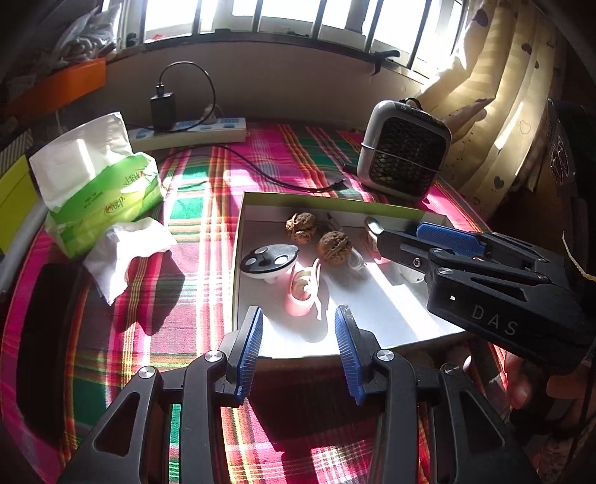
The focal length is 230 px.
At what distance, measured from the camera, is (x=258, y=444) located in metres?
0.102

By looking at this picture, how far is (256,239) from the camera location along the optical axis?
20.6 centimetres

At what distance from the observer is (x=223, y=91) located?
40.2 centimetres

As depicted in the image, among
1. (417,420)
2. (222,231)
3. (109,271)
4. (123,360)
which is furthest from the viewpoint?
(222,231)

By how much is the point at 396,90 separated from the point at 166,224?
627mm

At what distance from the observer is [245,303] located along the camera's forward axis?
162 mm

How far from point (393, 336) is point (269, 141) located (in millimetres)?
357

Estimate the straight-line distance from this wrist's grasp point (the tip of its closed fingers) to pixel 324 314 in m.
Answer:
0.044

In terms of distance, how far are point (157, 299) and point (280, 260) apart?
4.00 inches

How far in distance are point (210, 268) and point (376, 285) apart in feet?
0.472

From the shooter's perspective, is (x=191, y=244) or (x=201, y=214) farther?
(x=201, y=214)

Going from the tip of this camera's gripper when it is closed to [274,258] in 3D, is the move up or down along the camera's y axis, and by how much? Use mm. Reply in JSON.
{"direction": "up", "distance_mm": 31}

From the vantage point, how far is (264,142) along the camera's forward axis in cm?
36.5

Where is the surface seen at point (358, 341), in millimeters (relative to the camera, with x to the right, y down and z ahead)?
(25, 36, 87)

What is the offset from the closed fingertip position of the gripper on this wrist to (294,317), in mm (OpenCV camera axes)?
(-2, 12, 32)

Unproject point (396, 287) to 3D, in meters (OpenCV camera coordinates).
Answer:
(0.092, 0.031, 0.197)

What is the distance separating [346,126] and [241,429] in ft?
2.056

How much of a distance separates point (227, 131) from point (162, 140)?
0.369 ft

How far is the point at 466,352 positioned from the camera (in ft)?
0.447

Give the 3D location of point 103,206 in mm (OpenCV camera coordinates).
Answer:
(-188, -45, 160)

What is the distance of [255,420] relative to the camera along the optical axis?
11.2 cm

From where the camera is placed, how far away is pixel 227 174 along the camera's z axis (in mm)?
273

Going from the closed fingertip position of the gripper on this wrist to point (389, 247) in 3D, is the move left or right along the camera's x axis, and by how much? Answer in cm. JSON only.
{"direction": "right", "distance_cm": 5.7}

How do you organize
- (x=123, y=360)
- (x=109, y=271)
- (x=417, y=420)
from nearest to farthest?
(x=417, y=420) < (x=123, y=360) < (x=109, y=271)

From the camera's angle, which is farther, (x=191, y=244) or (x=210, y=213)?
(x=210, y=213)

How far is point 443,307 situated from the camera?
0.074 m

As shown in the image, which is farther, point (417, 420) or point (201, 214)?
point (201, 214)
